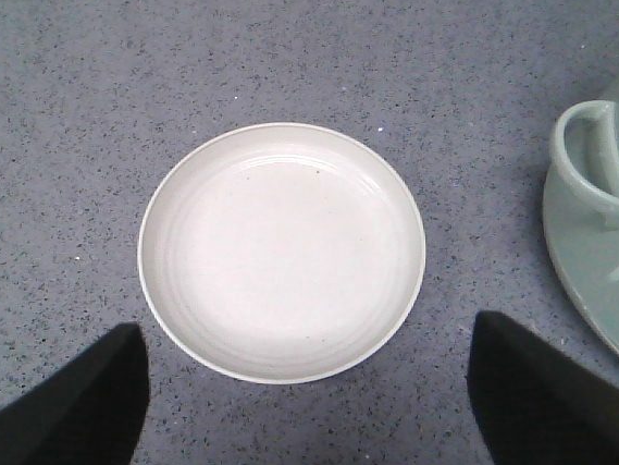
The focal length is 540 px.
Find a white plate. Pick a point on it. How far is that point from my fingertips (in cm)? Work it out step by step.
Where the fingertips would meet: pixel (308, 353), depth ≈ 12.0 cm
White plate: pixel (282, 253), depth ≈ 38.3 cm
Forward = object depth − fingertip depth = 38.3 − 12.0 = 26.3 cm
Right of the fingertips ≈ -1.8 cm
Down from the fingertips ≈ -0.5 cm
Distance = √(forward² + right² + down²) = √(26.3² + (-1.8)² + (-0.5)²) = 26.4 cm
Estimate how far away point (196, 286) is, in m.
0.369
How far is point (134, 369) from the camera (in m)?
0.100
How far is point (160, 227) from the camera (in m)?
0.377
